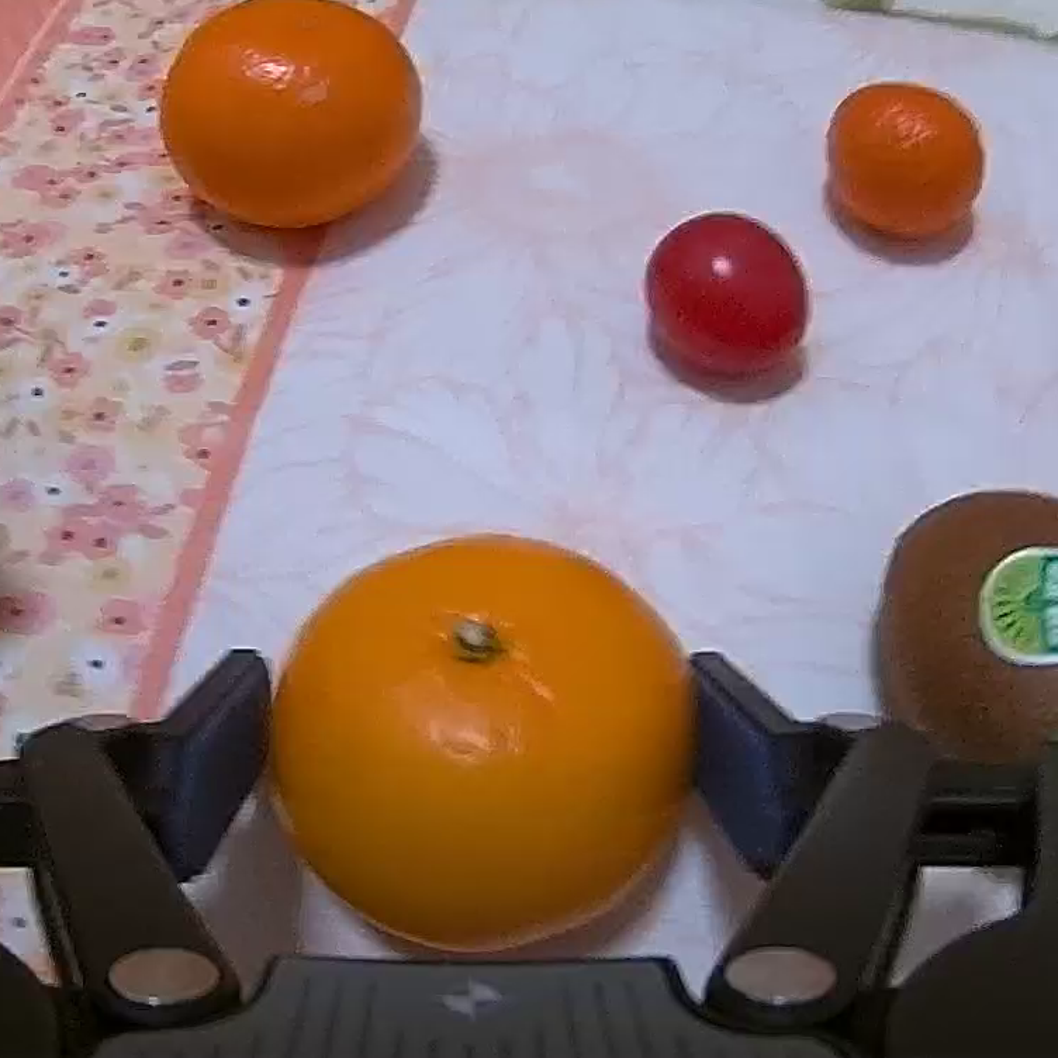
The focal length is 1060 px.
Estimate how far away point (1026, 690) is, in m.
0.130
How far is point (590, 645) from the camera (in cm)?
11.9
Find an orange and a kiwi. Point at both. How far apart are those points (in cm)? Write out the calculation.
Orange: at (480, 711), depth ≈ 11.2 cm
Kiwi: at (1027, 622), depth ≈ 13.3 cm
Difference across the image ≈ 7.8 cm
Depth difference = 13.3 - 11.2 = 2.1 cm
Total distance = sqrt(difference across the image^2 + depth difference^2) = sqrt(7.8^2 + 2.1^2) = 8.1 cm
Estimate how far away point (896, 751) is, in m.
0.088
